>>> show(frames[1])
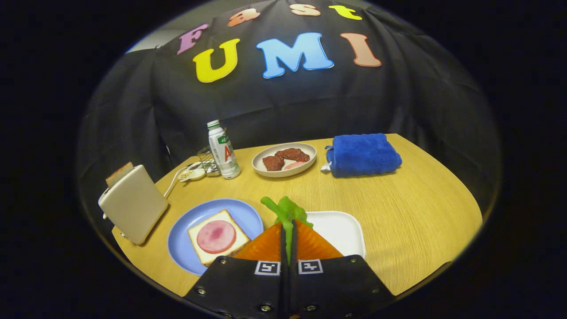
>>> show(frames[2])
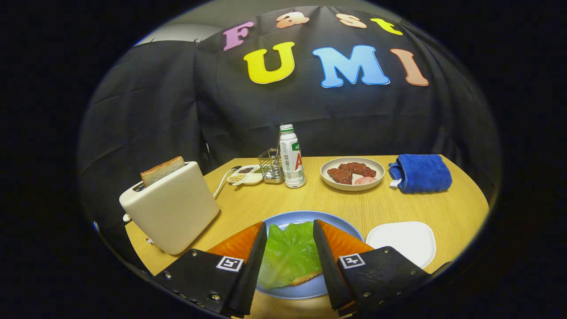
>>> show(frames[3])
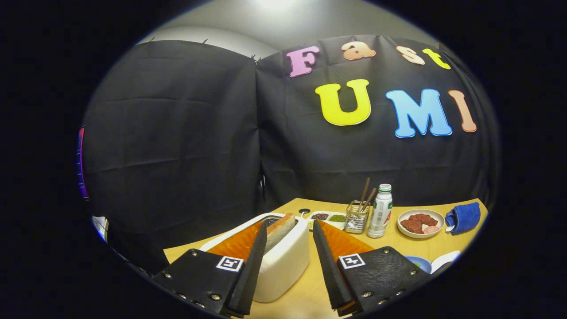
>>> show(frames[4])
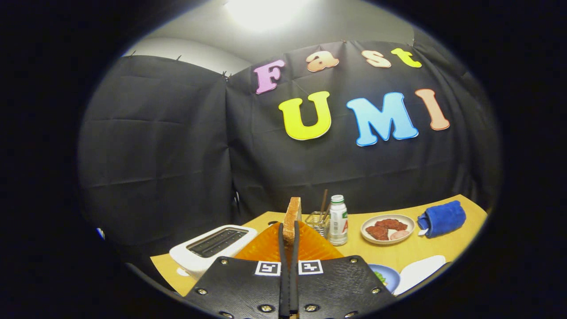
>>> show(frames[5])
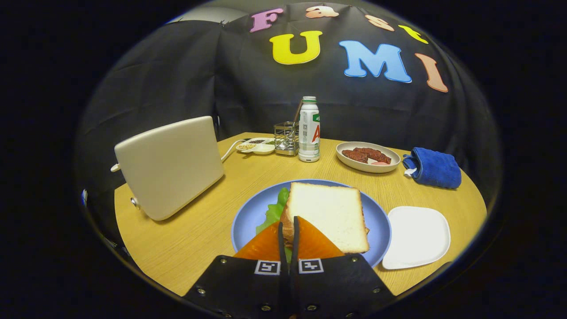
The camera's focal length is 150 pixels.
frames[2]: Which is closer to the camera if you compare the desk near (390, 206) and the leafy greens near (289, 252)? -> the leafy greens
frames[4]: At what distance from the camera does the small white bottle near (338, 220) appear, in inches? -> 14.9 inches
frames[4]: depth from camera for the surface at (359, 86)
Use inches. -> 25.5 inches
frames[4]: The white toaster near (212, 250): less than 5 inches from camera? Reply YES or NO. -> NO
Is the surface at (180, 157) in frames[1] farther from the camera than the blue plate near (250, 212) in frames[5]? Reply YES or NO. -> YES
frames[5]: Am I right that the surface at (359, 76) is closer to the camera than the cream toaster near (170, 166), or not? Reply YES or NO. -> NO
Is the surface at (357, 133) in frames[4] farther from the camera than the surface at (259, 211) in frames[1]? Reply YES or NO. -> YES
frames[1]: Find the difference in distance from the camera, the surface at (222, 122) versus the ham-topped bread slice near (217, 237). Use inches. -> 21.3 inches
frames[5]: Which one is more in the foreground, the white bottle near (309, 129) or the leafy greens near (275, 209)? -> the leafy greens
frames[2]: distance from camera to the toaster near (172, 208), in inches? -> 7.6 inches
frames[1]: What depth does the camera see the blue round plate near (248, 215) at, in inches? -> 9.5 inches
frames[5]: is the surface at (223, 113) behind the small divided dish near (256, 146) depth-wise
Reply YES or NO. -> YES
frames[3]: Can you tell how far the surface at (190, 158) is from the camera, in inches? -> 26.4 inches
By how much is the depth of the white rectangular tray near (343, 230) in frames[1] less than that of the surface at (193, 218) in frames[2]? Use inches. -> 2.2 inches
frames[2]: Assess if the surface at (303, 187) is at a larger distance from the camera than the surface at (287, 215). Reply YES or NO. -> YES
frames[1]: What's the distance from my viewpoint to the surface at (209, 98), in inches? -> 25.6 inches
